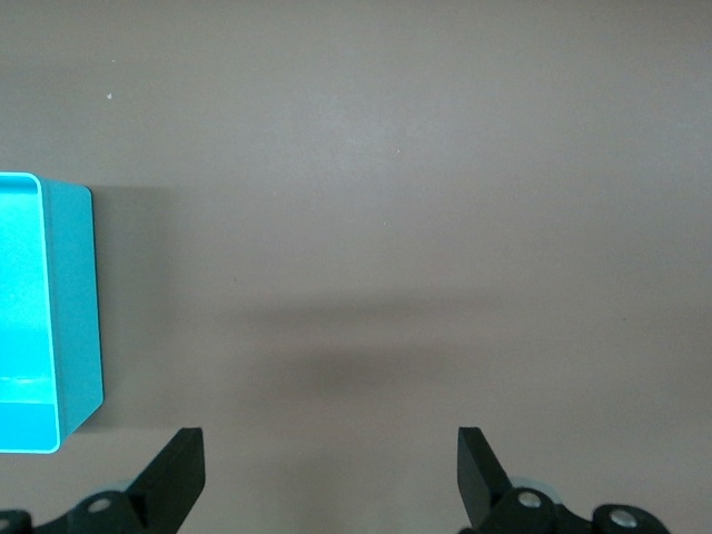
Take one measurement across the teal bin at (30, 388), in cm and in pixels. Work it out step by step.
Actual size ≈ 31.0 cm
Edges: (51, 180), (51, 452)
Size in pixels = 452 − 180 = 272 px
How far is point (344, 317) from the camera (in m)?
0.58
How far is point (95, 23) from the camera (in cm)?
52.4
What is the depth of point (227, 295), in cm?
57.5
